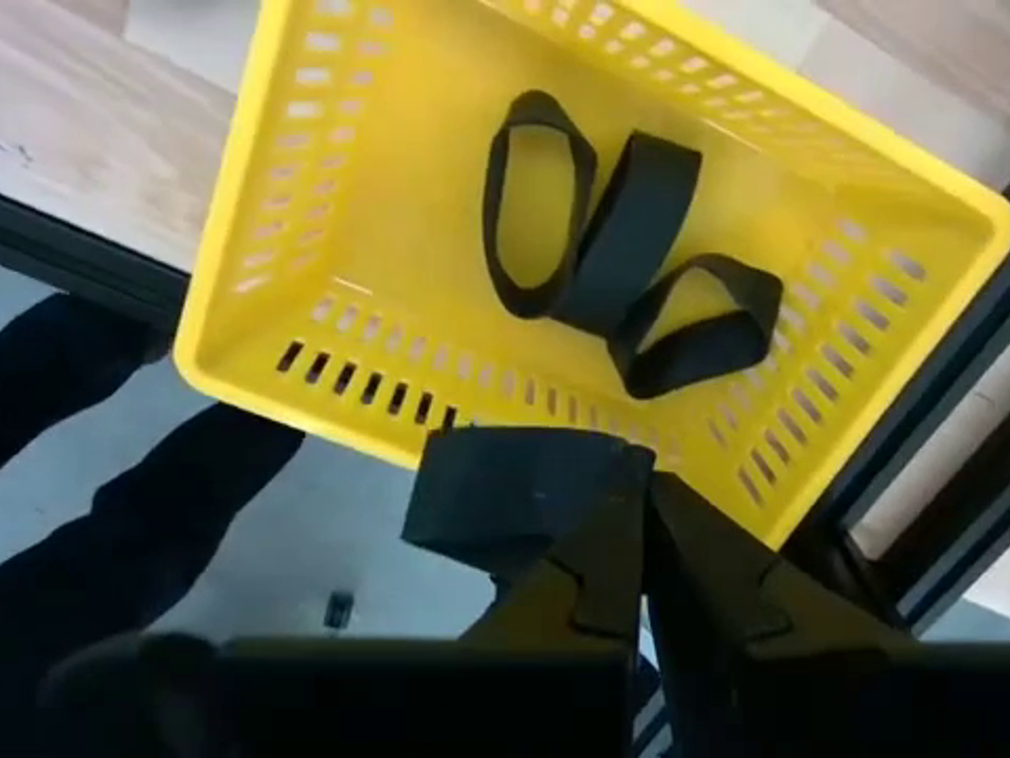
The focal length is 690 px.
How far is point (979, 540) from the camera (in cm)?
23.7
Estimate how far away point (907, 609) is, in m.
0.250
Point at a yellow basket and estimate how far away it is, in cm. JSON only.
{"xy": [352, 335], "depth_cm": 18.6}
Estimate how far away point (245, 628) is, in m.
1.214
